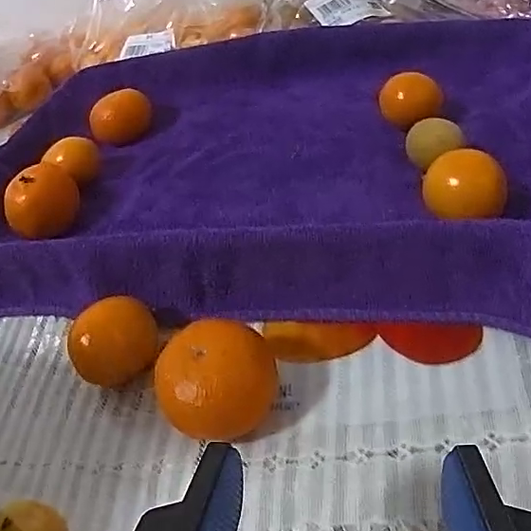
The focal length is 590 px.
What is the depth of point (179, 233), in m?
0.214
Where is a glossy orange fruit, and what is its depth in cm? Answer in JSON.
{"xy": [41, 202], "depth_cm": 26.9}
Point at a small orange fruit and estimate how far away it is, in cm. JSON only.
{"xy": [115, 338], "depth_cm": 20.3}
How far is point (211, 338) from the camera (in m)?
0.184
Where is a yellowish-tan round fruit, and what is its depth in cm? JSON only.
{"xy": [430, 137], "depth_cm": 25.6}
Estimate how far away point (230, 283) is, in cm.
21.9
